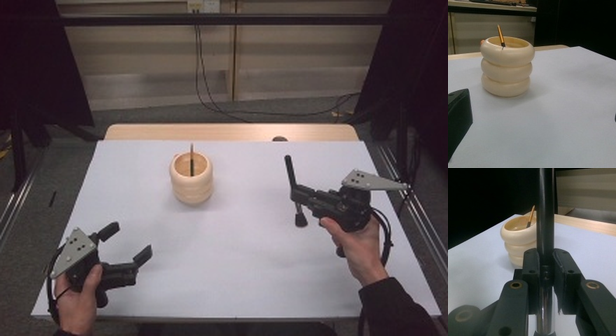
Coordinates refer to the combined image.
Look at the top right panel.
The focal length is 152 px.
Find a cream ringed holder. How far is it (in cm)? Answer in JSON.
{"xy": [507, 66], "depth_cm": 26.6}
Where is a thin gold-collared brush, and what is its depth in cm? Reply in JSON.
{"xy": [500, 36], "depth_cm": 30.9}
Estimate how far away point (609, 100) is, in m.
0.341
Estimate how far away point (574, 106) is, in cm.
30.5
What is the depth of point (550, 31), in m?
1.524
